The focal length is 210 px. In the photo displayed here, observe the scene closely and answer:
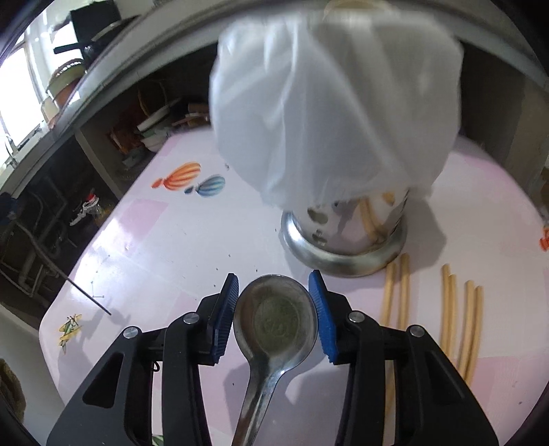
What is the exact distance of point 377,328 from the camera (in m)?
0.067

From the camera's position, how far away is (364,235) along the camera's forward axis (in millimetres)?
134

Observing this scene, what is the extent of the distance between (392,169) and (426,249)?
0.124 metres

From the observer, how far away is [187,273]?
18.8 cm

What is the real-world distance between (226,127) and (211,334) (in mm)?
80

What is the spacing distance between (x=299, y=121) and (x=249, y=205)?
0.554ft

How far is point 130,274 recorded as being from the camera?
0.660ft

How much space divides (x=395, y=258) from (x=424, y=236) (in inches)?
1.67

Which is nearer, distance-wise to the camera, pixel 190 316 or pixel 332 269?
pixel 190 316

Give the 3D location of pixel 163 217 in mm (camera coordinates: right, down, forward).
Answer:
(-142, -12, 252)

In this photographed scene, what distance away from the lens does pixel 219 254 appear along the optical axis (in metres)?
0.195

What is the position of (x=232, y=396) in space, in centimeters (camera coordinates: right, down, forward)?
(-2.8, 12.0, 11.1)

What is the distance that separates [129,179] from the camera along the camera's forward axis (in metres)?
0.778

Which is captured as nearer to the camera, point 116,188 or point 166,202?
point 166,202

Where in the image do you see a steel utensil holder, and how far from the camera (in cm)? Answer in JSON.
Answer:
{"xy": [343, 250], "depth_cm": 14.9}

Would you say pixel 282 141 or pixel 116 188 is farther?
pixel 116 188

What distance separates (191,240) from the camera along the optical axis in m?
0.214

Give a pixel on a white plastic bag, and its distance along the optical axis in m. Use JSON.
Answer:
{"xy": [336, 117], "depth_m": 0.059}

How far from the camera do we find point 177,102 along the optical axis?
853 mm
